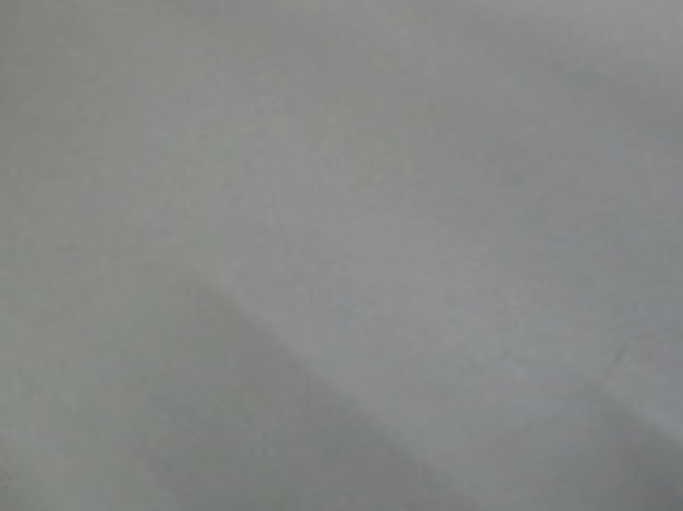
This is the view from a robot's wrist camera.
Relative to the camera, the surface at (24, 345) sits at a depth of 135 mm.
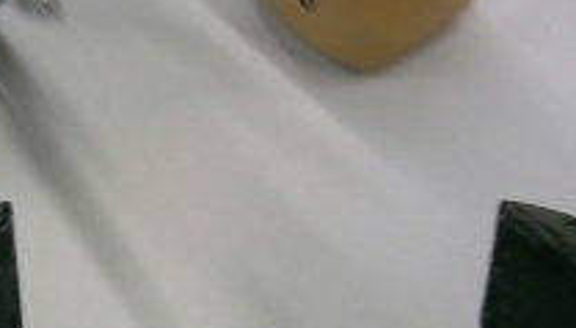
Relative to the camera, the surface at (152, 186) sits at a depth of 201 mm.
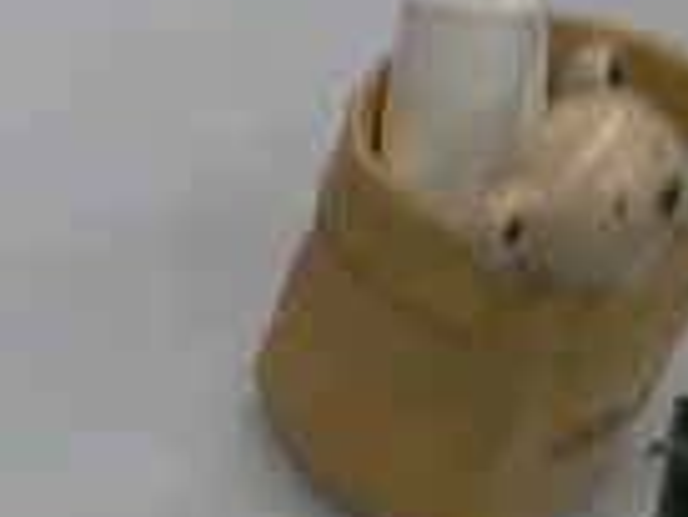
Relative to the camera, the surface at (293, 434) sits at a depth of 225 mm.
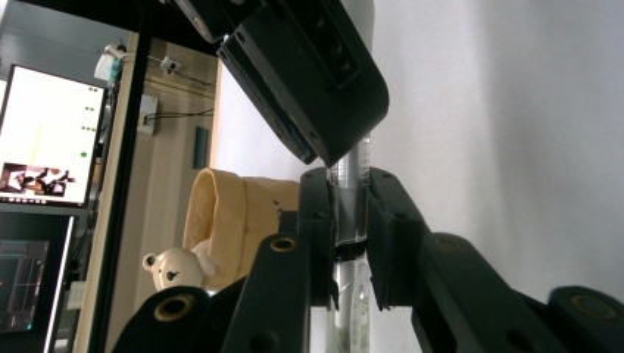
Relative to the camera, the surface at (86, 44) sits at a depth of 1661 mm.
